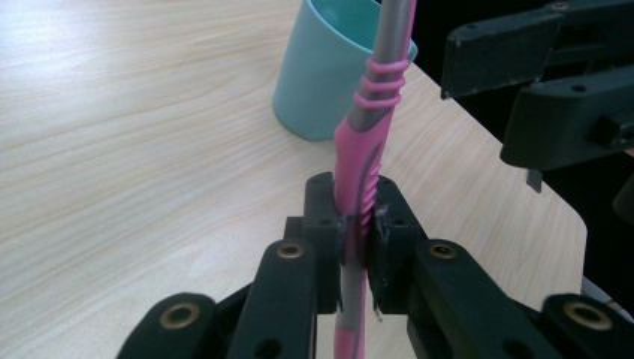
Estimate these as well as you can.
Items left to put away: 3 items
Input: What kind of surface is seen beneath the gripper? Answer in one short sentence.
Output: It is a light tabletop with a wood-grain pattern.
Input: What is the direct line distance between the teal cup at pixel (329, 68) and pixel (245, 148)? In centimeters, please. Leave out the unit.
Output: 8.8
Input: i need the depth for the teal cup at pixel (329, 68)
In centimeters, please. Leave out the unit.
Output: 22.5
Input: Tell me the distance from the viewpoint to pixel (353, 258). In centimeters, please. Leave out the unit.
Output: 8.8
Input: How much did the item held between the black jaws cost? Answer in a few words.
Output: Can't tell from the photo.
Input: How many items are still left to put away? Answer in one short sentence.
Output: There are 3 items left to put away.
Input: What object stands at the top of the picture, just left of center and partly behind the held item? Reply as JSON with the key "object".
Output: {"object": "cup"}
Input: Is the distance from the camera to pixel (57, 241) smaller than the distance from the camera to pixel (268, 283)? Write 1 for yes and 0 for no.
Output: 0
